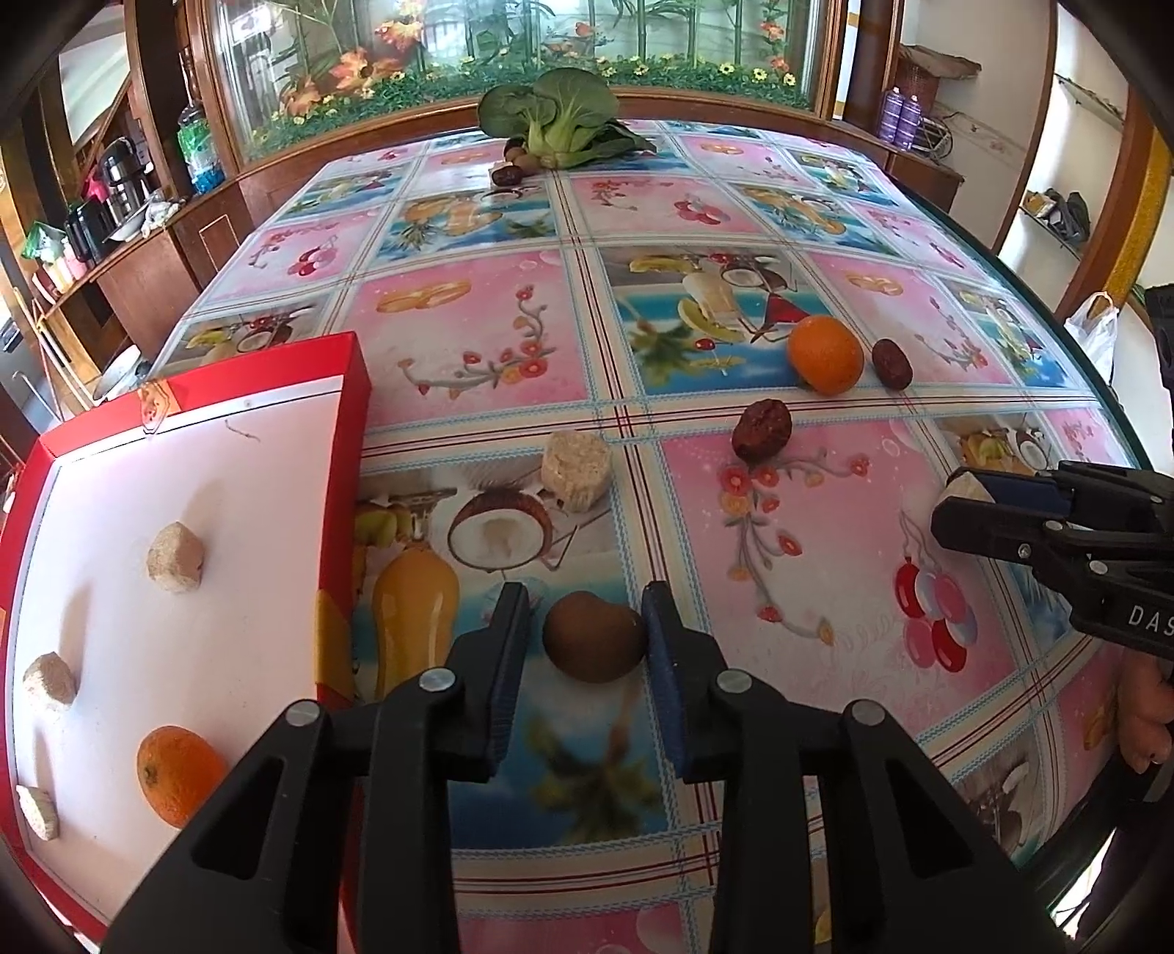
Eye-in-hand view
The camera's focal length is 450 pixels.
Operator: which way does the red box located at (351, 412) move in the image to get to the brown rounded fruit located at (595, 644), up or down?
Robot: Down.
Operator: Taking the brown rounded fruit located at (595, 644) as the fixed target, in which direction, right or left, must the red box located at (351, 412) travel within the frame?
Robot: Right.
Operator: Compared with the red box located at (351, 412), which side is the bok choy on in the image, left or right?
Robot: Right.
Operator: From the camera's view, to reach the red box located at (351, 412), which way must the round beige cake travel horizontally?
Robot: Left.
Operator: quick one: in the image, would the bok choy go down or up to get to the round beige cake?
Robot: Down.
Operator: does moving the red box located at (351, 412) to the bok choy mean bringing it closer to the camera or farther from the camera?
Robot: Farther.
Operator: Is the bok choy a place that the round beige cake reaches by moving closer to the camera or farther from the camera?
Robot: Farther.
